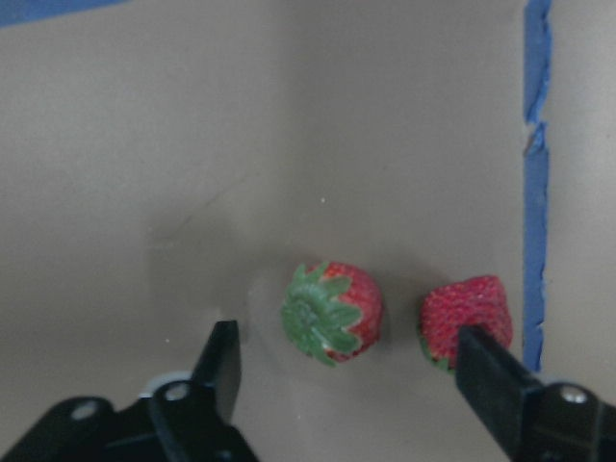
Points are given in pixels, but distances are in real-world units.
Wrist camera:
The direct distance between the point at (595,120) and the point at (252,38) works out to 12.0 centimetres.
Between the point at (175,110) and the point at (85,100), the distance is 2.3 centimetres.
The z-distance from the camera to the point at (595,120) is 15.6 centimetres.
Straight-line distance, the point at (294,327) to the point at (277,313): 1.8 centimetres.
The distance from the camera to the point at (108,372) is 14.9 centimetres.
